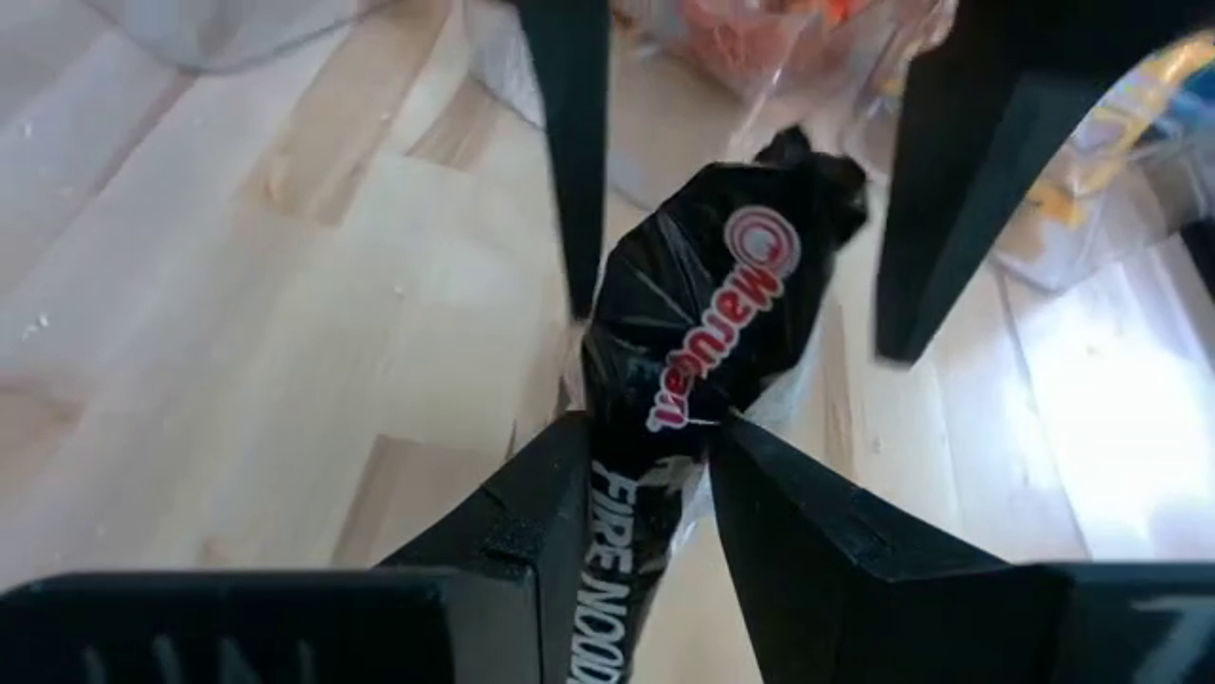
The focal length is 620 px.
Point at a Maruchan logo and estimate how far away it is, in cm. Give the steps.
Position in the image: (762, 236)
Edge pixels: (680, 429), (776, 212)
Apparent span = sqrt((776 - 680)^2 + (429 - 212)^2) = 237 px
Actual span: about 3.8 cm
Depth = focal length * actual span / apparent span = 620 * 3.8 / 237 = 9.9 cm
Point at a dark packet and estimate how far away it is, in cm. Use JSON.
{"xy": [718, 268], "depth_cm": 9.9}
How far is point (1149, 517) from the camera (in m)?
0.256
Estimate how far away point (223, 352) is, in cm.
21.1
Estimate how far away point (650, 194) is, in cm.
29.4
